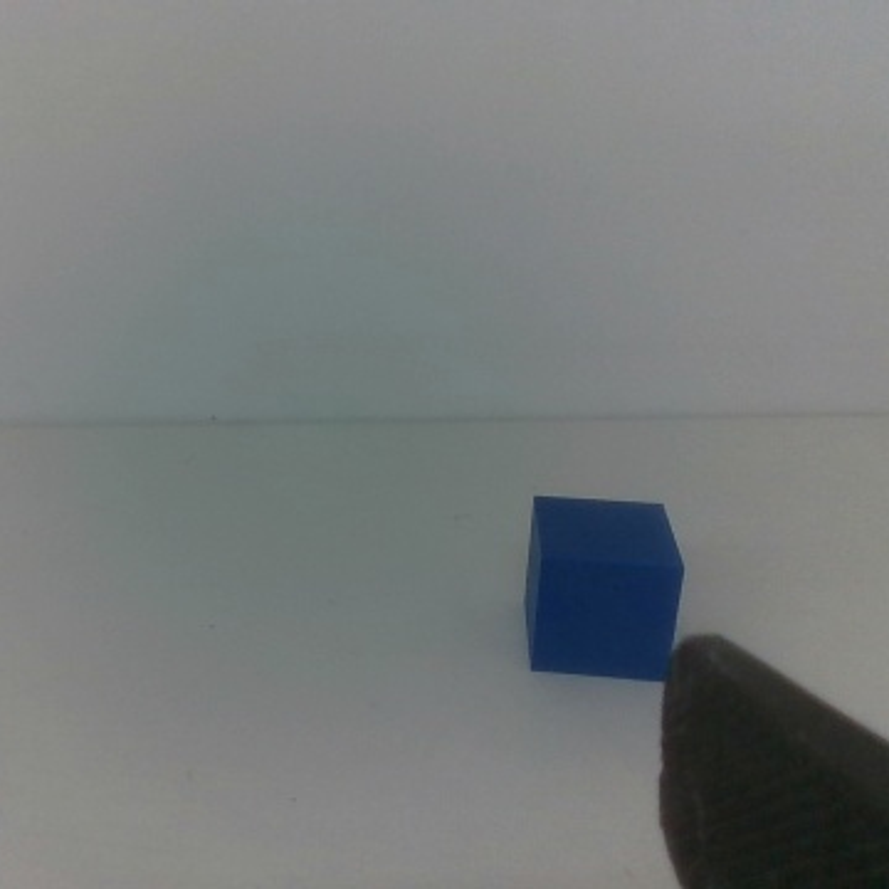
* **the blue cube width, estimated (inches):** 2
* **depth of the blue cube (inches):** 16
